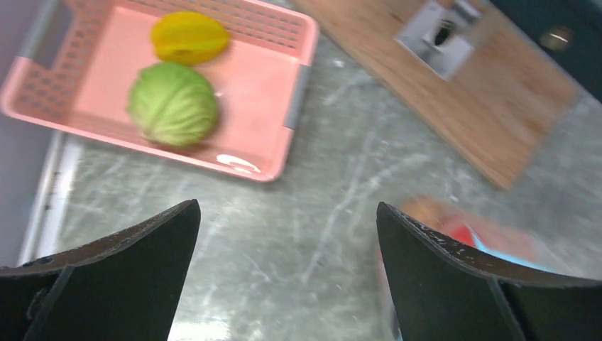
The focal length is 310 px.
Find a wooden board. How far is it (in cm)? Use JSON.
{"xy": [492, 110], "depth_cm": 45.8}
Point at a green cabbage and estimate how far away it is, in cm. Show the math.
Position in the image: (172, 106)
Endpoints: (166, 144), (182, 64)
Apparent span = √((182 - 166)² + (144 - 64)²) = 82 px
Actual span ≈ 9.1 cm
Depth = focal length × actual span / apparent span = 310 × 9.1 / 82 = 34.4 cm
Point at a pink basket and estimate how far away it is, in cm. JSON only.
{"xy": [86, 52], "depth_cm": 39.4}
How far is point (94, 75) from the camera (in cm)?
40.5
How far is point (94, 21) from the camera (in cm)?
39.5
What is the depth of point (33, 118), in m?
0.311
